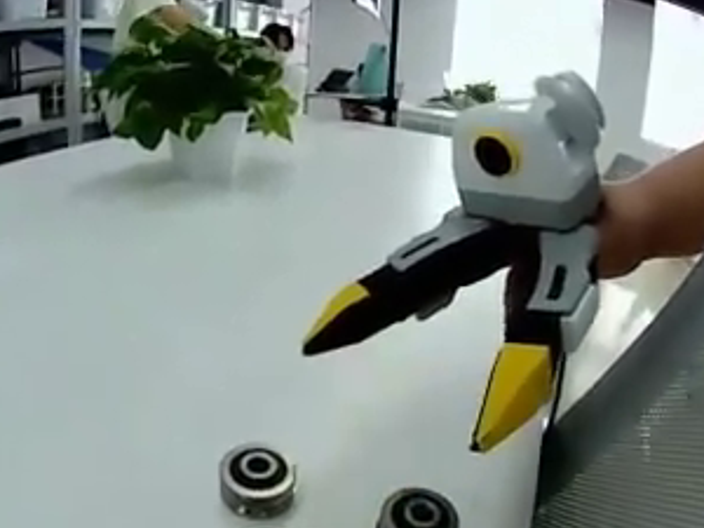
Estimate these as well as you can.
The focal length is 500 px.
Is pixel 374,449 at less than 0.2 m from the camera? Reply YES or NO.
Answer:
NO
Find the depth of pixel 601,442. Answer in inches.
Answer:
11.5 in
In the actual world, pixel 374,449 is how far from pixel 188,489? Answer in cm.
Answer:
11.7 cm
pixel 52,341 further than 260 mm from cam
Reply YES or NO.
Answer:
YES
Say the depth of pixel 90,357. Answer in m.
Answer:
0.345 m
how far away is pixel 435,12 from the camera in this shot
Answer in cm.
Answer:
479.8 cm
